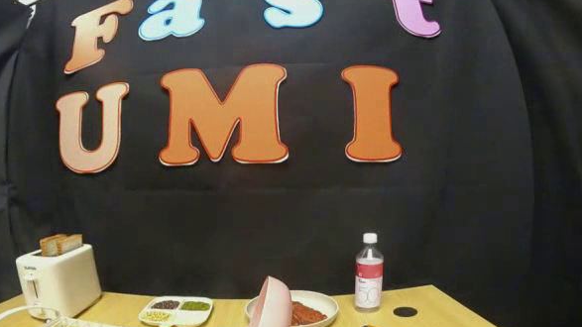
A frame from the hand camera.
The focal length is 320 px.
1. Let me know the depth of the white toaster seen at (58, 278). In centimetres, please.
48.9
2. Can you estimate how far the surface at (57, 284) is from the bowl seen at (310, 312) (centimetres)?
53.3
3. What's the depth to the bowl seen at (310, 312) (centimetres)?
59.3
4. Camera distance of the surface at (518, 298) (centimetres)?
74.8
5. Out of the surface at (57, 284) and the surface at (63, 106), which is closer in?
surface at (57, 284)
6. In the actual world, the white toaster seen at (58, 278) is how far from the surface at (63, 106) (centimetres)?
65.2
